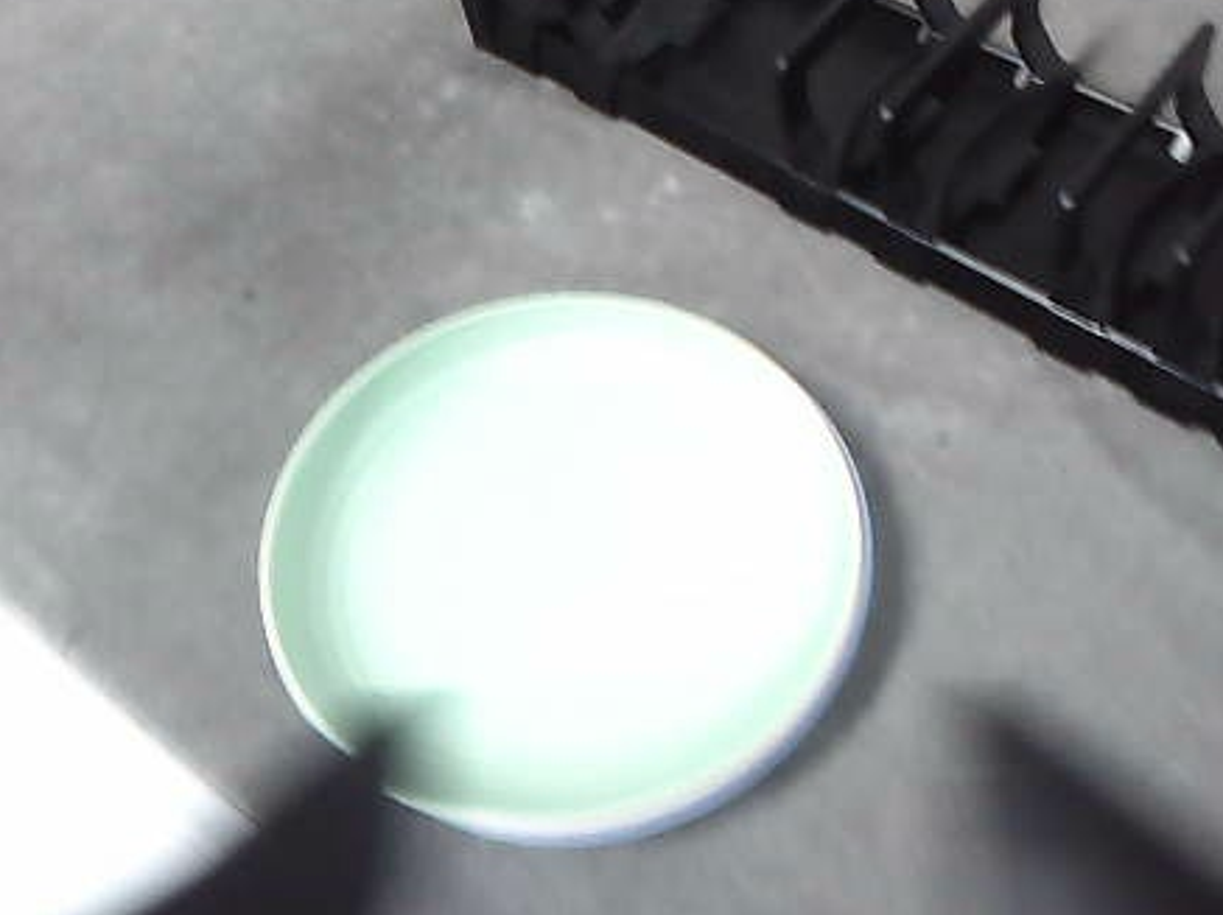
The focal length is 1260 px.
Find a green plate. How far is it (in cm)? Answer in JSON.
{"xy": [566, 538], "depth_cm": 46.0}
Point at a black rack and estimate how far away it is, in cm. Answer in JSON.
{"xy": [1188, 267], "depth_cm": 41.6}
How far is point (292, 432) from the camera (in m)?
0.508
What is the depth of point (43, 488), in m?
0.507
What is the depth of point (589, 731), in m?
0.422
